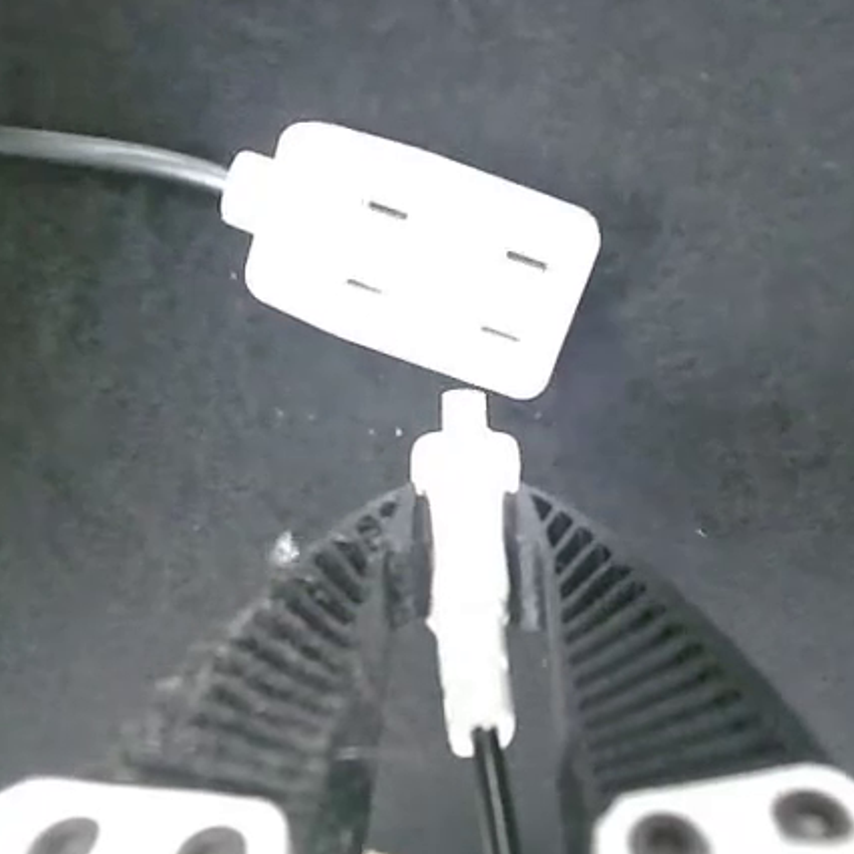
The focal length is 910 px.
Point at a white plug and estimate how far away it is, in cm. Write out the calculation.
Pixel: (429, 260)
Opposite edges: (225, 187), (574, 313)
Size in the image = √((574 - 225)² + (313 - 187)²) = 371 px
Real size ≈ 5.8 cm
Depth = focal length · real size / size in the image = 910 · 5.8 / 371 = 14.2 cm
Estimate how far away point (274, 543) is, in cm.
17.2
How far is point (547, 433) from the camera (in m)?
0.17
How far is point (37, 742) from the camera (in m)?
0.19
